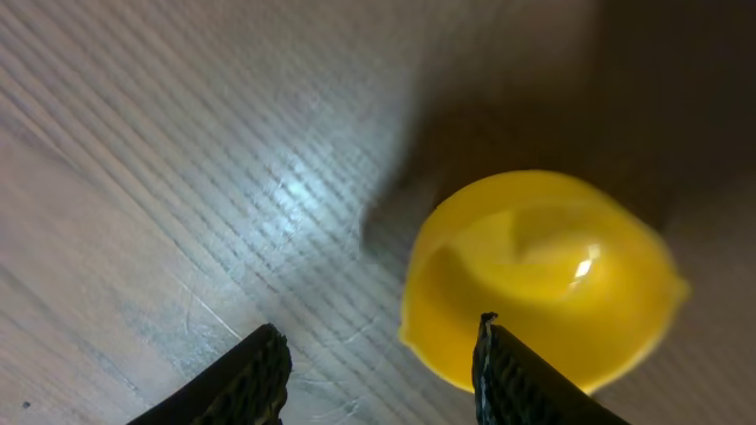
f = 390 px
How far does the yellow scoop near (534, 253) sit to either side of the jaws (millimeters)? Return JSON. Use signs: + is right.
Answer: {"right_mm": 48}
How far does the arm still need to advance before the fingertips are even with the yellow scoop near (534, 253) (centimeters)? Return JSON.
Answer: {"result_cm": 3}
